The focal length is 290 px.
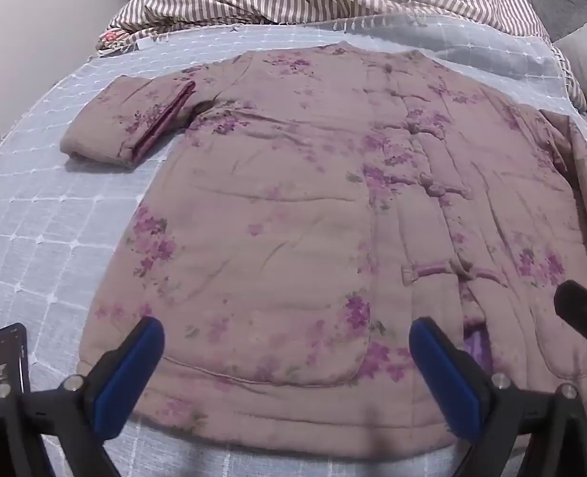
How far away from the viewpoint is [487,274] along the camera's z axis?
0.635ft

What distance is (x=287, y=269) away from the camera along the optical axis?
205 mm

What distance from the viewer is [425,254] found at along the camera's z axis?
209 millimetres

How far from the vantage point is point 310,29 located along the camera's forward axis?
0.690m

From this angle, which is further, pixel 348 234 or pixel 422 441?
pixel 348 234

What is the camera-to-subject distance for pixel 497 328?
6.20 inches

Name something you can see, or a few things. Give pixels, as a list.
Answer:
- light blue checked cover (13, 233)
- wall (13, 34)

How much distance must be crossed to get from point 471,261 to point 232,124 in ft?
0.915

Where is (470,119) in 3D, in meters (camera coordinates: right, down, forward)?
(0.268, -0.179, 0.354)

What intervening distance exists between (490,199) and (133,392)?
0.333 meters

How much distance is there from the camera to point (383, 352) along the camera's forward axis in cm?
17.4

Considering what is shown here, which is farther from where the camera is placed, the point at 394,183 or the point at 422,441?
the point at 394,183

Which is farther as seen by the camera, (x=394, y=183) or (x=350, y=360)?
(x=394, y=183)

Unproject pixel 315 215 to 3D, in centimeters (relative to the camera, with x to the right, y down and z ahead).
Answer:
(1.7, -1.9, 23.2)

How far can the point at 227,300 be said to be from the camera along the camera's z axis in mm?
192

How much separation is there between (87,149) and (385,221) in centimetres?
37.0

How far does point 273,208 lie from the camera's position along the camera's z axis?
0.236 metres
